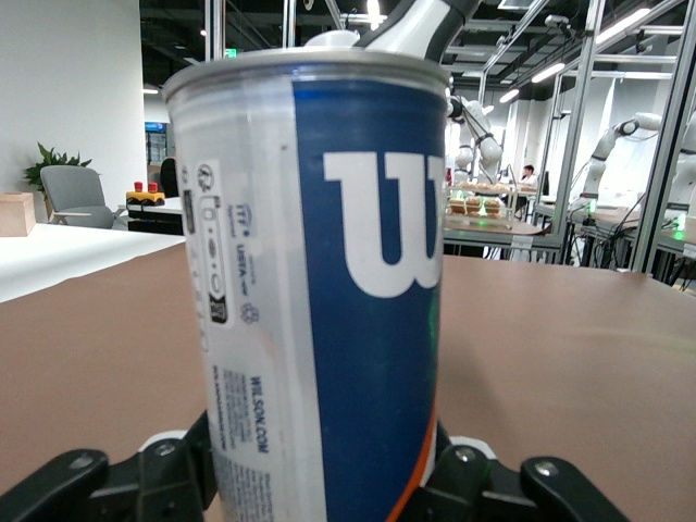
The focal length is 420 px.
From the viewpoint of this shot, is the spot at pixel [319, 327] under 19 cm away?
yes
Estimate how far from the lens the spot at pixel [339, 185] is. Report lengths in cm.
8.5 cm
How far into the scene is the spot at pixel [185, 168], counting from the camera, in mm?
92 mm
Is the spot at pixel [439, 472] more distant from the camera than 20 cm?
no
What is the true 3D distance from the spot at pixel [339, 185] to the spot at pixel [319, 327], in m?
0.030 m
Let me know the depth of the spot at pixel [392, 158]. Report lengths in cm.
8.6 cm
